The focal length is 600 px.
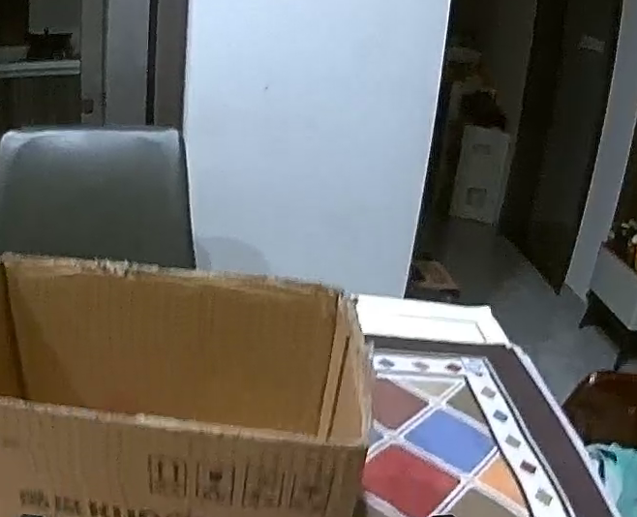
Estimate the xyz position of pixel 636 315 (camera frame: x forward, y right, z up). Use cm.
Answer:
(207.2, 123.5, -16.8)

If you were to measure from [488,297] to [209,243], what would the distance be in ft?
5.112

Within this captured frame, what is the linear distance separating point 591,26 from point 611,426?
2580 millimetres

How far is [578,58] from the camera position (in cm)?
280.5

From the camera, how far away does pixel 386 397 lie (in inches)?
21.13

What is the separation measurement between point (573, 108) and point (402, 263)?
6.197 feet

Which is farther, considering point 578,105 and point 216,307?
point 578,105

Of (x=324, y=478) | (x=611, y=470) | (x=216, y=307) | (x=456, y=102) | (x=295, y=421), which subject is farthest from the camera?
(x=456, y=102)

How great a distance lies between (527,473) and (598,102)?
258.9cm

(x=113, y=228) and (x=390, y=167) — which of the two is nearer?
(x=113, y=228)

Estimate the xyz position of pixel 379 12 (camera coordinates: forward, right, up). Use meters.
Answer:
(1.308, 0.152, 0.576)

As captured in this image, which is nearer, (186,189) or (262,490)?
(262,490)

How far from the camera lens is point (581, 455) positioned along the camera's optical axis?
48.3 centimetres

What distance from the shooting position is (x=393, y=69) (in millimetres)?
1365

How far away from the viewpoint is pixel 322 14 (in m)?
1.300

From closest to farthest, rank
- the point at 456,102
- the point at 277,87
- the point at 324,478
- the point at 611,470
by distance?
the point at 324,478
the point at 611,470
the point at 277,87
the point at 456,102

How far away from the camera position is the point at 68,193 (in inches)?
40.37

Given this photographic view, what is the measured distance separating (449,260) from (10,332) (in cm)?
274.9

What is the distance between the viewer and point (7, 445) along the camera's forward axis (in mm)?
239

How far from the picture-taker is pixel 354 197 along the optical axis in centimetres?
147.9

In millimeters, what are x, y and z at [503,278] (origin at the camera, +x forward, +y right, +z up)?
(2891, 927, -76)

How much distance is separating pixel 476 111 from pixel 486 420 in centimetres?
338.4

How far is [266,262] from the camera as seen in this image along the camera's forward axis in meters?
1.524
